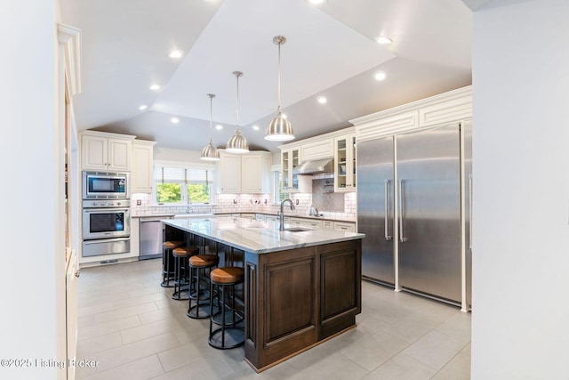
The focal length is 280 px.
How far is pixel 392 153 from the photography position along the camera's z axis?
3965 millimetres

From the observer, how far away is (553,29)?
4.24 feet

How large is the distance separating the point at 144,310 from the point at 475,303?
10.8ft

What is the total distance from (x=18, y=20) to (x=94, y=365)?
7.85 ft

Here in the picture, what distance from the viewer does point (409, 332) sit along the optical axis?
9.06 feet

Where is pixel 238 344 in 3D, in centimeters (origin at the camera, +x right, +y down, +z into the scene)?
(-41, 138, 248)

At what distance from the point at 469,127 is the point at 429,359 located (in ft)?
8.11

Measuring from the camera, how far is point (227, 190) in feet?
23.6

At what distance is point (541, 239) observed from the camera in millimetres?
1327

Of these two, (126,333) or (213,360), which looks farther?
(126,333)

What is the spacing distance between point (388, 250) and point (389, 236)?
216mm

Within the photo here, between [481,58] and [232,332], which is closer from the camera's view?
[481,58]

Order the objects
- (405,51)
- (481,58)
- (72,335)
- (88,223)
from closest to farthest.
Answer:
(481,58), (72,335), (405,51), (88,223)

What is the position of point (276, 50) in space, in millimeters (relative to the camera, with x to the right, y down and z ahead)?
(-89, -1636, 3262)

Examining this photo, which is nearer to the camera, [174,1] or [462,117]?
[174,1]

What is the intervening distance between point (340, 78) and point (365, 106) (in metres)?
0.69

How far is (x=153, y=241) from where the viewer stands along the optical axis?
5922 millimetres

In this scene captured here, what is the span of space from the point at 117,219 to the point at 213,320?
3705 mm

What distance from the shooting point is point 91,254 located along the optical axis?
16.9ft

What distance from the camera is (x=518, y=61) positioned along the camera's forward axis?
1390 mm

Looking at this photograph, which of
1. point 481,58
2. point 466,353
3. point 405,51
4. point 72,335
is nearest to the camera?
point 481,58

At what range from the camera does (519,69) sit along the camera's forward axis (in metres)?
1.39

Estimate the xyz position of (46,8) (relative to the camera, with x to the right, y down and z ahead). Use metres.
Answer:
(-1.01, -0.77, 1.19)
